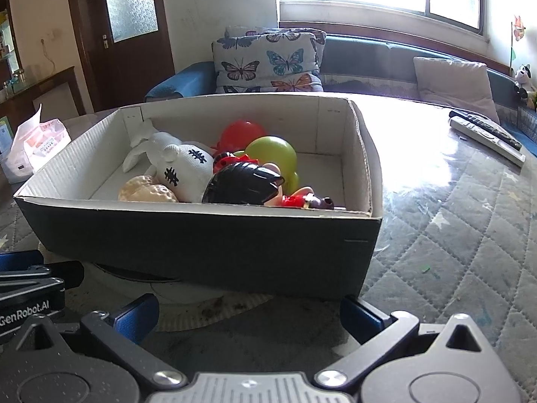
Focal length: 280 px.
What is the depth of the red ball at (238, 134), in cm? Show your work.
Physical size ≈ 4.7 cm
Edge pixels: (217, 150), (256, 123)
Size in the image = √((256 − 217)² + (150 − 123)²) = 47 px
Distance from the camera = focal length × physical size / size in the image = 280 × 4.7 / 47 = 28.0 cm
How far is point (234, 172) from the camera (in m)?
0.173
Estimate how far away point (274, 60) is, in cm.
135.1
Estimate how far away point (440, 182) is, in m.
0.260
